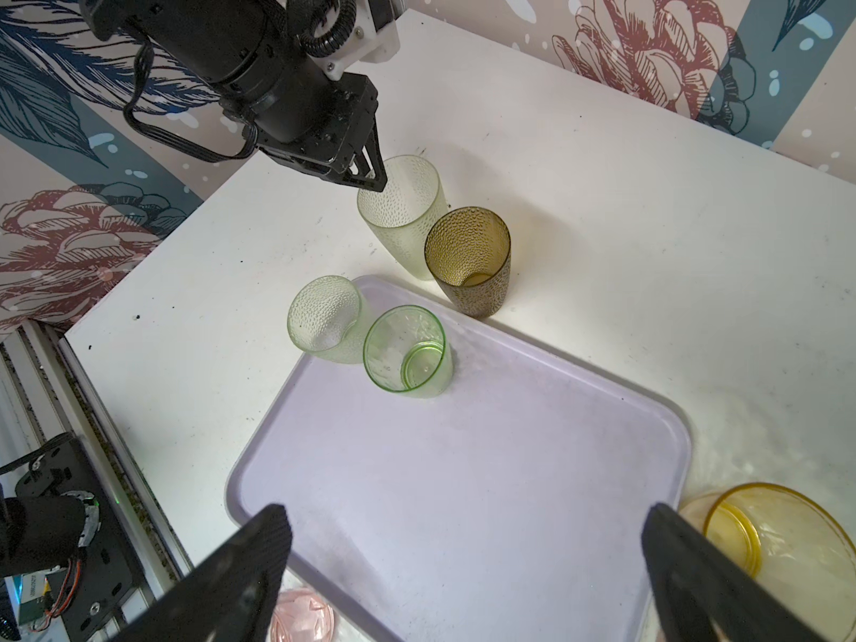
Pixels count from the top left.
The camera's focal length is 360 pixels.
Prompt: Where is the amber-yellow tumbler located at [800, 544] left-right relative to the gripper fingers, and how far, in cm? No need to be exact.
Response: right 22

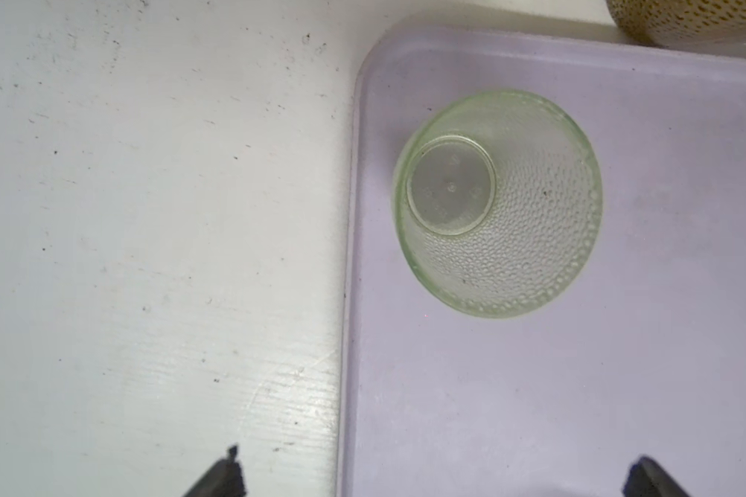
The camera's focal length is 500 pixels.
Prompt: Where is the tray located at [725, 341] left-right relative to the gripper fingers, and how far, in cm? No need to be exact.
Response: right 17

